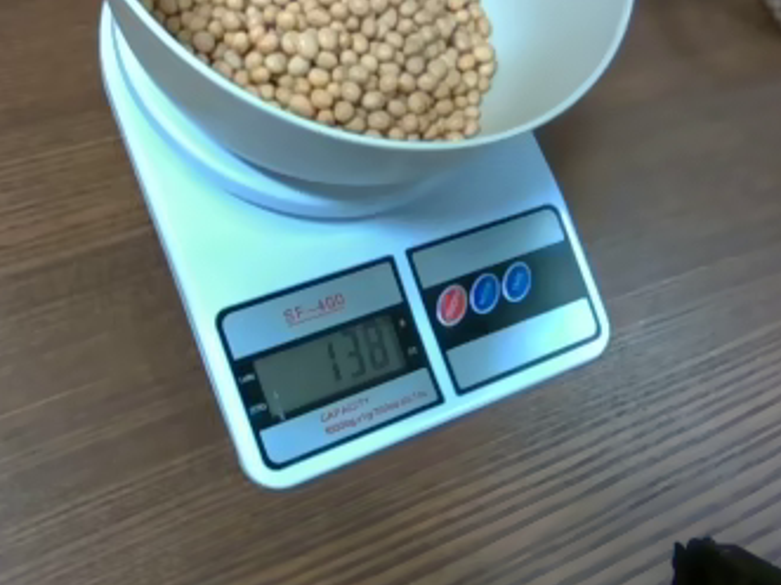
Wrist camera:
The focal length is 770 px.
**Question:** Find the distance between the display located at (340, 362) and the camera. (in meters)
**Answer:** 0.262 m

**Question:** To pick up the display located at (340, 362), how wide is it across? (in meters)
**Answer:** 0.020 m

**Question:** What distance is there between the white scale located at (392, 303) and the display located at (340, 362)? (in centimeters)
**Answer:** 2.9 cm

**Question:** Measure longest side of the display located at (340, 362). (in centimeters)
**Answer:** 5.0 cm

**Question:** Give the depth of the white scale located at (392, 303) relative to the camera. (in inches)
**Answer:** 10.7 in

